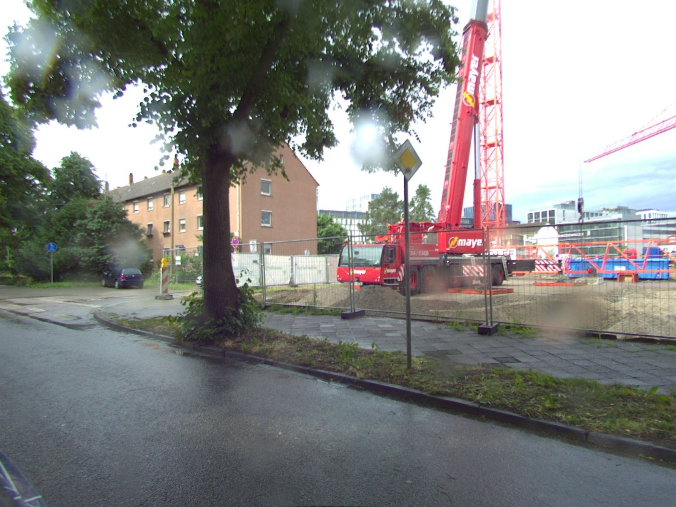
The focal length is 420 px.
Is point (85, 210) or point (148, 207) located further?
point (148, 207)

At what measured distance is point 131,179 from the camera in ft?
193

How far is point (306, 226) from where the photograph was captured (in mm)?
41332

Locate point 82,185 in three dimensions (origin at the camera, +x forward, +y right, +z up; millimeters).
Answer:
(40666, -24916, 6426)

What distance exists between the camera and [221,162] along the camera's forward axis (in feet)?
25.5

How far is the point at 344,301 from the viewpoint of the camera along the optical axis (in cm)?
1559

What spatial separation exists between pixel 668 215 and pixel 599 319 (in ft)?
43.6

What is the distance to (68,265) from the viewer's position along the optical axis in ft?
103

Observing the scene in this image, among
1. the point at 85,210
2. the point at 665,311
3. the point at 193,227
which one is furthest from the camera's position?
the point at 193,227

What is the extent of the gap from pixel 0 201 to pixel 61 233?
470cm

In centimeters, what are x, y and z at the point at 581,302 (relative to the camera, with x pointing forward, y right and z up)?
(1870, 1073, -209)

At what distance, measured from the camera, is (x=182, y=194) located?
4184 cm

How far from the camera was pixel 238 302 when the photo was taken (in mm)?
8343

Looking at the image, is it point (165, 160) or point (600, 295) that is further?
point (600, 295)

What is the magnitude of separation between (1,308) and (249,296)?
1221 centimetres

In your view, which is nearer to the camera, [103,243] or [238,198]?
[103,243]

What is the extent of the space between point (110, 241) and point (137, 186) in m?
25.9

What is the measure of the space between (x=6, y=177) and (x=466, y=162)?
124 ft

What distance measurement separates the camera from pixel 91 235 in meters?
31.2

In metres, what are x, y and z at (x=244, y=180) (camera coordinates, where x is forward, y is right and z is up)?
(9.22, -2.04, 1.56)

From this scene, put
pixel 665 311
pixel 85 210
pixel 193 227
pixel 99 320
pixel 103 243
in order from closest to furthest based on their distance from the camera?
pixel 99 320, pixel 665 311, pixel 103 243, pixel 85 210, pixel 193 227

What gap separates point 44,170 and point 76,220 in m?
5.48

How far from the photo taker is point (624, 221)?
22.3ft
